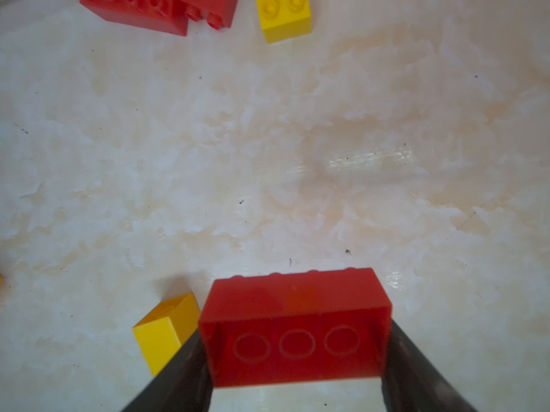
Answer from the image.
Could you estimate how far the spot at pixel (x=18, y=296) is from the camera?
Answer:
0.233 m
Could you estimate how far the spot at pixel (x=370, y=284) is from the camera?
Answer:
0.077 m
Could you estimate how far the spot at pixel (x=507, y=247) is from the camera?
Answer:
0.156 m
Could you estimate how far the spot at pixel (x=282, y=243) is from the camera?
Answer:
0.184 m
